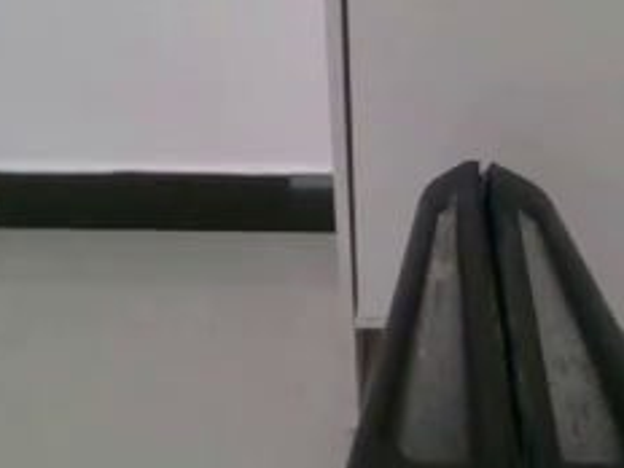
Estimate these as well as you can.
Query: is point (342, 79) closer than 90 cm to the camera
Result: yes
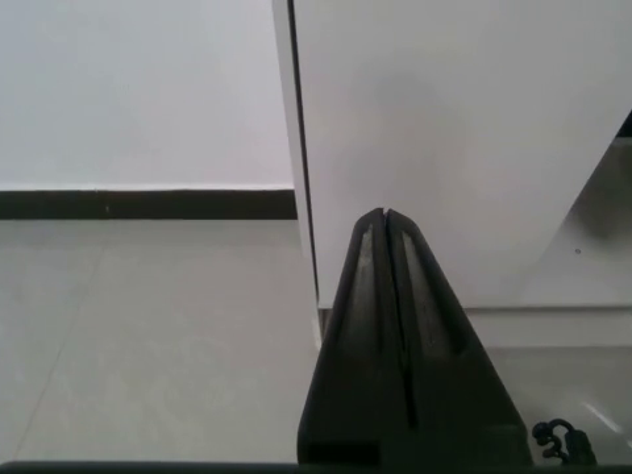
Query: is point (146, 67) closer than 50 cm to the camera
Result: no
